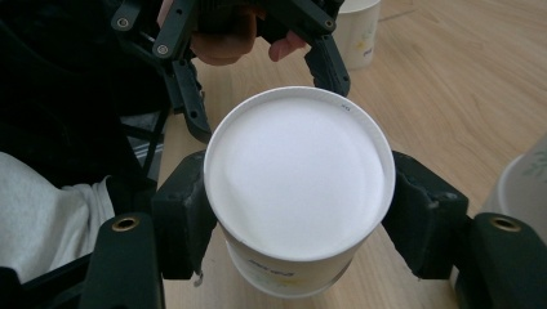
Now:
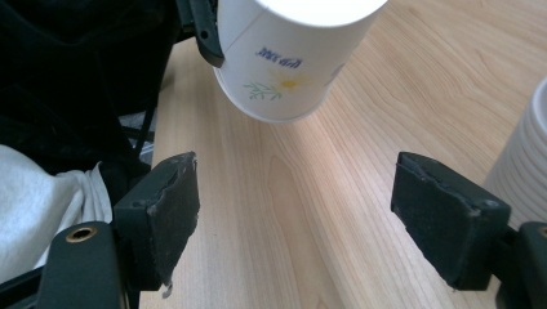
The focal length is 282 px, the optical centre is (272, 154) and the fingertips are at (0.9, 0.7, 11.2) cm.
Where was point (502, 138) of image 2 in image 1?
[487, 187]
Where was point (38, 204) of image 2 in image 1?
[41, 218]
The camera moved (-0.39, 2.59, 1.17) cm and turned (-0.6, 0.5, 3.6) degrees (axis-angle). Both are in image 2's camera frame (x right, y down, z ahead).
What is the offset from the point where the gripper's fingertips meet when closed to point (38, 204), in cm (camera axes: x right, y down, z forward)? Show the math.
Same point in image 1: (41, 218)
Lens distortion: small
With the camera's turn undone = (41, 218) rotated by (0.6, -0.5, -3.6) degrees = (42, 230)
Disparity in y = 230 - 204 = 26 px
Pixels from centre = 230 - 154 = 76 px
Depth = (focal length * move down - pixels from centre * move ahead) / disparity = (282 * 2.59 - 76 * 1.17) / 26 = (730.38 - 88.92) / 26 = 641.46 / 26 = 24.7 cm
Right of the camera ~ -20.9 cm
Down from the camera ~ 4.4 cm
From the fingertips = (right, down, depth) - fingertips = (-20.9, 4.4, 24.7) - (0.9, 0.7, 11.2) = (-21.8, 3.7, 13.5) cm
Between the fingers? no
